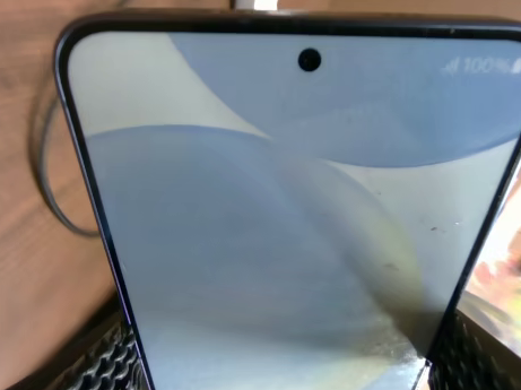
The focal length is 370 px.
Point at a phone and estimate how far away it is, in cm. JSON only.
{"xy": [301, 143], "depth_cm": 6.1}
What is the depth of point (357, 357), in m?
0.093
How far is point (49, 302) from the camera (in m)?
0.309
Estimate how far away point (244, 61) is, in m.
0.054
